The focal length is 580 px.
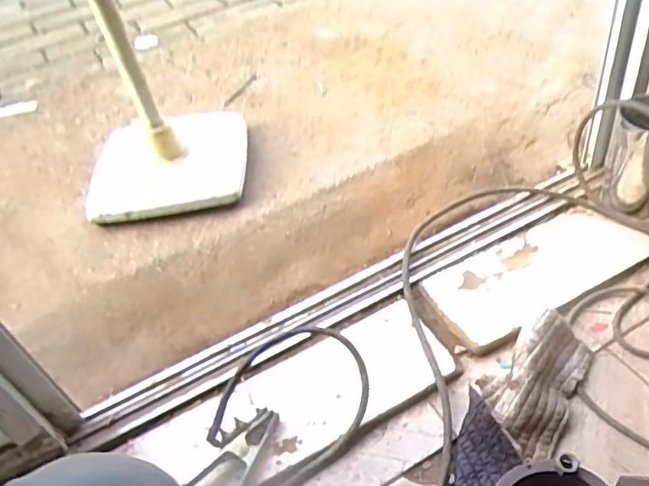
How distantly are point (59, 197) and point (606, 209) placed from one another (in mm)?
1119

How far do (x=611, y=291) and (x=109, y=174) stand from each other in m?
0.997

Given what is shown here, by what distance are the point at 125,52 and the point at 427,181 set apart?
2.041 ft

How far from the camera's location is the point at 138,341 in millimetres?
1028

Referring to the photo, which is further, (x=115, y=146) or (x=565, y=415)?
(x=115, y=146)

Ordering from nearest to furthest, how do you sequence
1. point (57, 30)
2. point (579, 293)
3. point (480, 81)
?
1. point (579, 293)
2. point (480, 81)
3. point (57, 30)

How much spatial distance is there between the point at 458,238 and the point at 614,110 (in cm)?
39.0

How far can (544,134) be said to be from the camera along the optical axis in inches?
51.27

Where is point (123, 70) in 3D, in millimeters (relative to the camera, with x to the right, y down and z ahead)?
(-364, -313, 1120)

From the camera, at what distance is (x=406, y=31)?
5.464ft

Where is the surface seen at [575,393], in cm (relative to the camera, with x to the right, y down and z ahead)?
(39.5, 23.6, 87.2)

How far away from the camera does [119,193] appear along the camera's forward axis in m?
1.192

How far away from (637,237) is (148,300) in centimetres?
92.0

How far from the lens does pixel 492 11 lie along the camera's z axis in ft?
5.540

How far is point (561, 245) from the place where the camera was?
1.094 m

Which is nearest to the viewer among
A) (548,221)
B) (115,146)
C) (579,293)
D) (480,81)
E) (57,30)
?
(579,293)

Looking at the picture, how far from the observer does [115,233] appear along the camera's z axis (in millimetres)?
1163

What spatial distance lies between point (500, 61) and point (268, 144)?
24.83 inches

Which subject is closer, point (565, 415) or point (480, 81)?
point (565, 415)

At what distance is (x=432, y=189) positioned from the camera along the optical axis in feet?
4.001

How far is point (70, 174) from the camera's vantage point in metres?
1.300

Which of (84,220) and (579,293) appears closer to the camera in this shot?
(579,293)

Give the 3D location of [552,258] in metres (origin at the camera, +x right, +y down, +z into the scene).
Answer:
(0.435, 0.029, 1.078)
